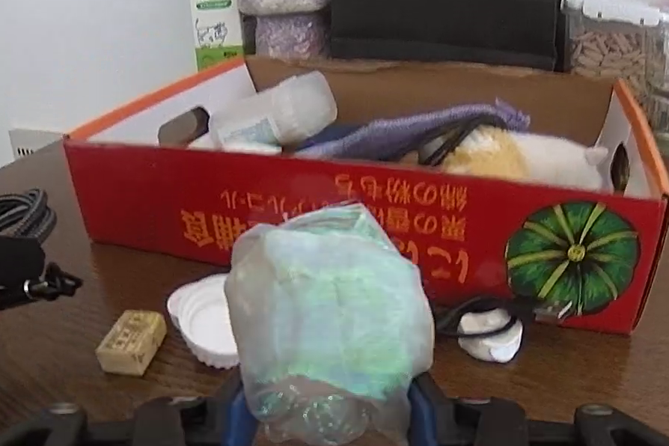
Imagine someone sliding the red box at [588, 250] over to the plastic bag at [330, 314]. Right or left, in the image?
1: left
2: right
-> 1
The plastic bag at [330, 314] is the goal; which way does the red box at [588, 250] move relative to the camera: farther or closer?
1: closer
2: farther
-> 1
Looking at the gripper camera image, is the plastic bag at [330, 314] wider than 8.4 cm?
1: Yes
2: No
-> 2
